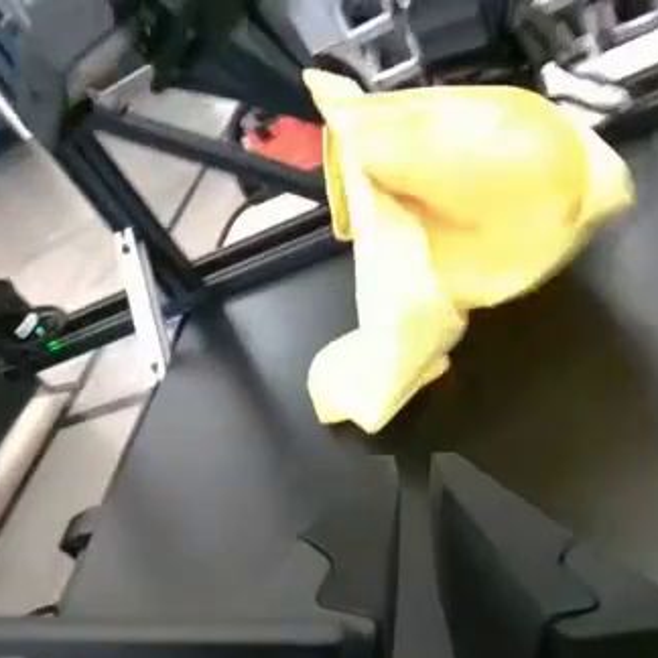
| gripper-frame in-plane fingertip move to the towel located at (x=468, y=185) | 46 mm to the right; 28 mm up |
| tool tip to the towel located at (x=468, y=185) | 237 mm |
